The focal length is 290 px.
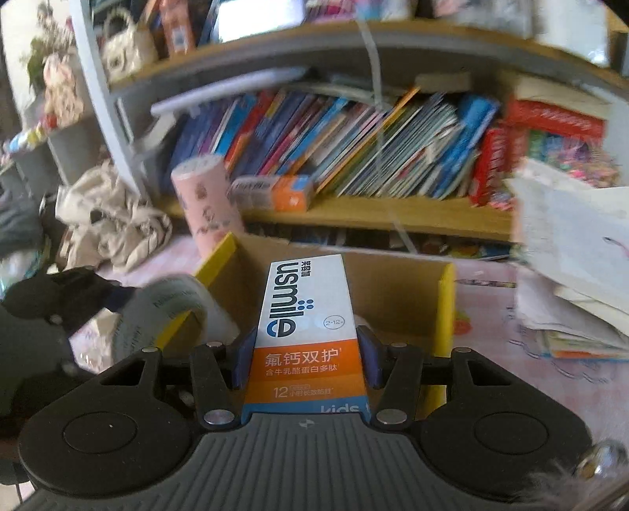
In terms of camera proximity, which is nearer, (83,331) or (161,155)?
(83,331)

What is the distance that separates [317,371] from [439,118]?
0.42 m

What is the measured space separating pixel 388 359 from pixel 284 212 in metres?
0.42

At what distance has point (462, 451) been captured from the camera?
42 mm

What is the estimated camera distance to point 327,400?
0.282 feet

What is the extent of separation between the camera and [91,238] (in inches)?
18.49

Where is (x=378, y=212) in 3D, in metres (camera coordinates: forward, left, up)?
(0.457, -0.118, 0.081)

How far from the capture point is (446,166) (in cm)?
41.6

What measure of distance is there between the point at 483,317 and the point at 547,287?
3.79 inches

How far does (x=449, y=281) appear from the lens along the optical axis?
228mm

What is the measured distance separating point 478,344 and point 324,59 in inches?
19.16

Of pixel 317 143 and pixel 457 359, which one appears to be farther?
pixel 317 143

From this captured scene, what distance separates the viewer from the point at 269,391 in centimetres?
9.1

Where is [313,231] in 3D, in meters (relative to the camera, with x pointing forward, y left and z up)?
(0.587, -0.019, 0.061)

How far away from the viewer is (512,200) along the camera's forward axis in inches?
16.23

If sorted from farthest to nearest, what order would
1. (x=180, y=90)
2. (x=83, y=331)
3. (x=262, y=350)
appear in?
(x=180, y=90), (x=83, y=331), (x=262, y=350)

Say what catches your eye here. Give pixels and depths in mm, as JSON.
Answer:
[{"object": "tape roll", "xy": [165, 311], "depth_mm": 200}]

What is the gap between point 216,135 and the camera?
0.48 metres
